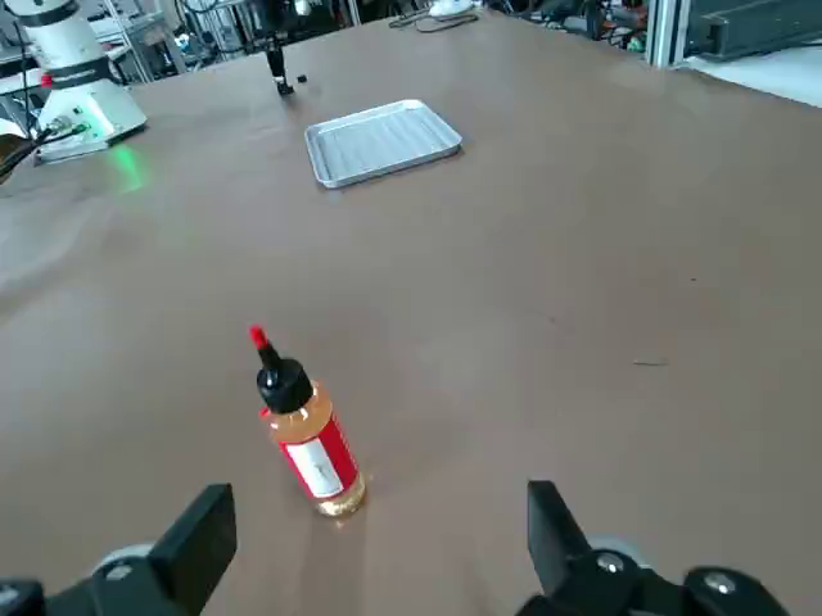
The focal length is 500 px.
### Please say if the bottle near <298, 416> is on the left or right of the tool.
left

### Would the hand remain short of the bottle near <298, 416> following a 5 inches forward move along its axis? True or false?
false

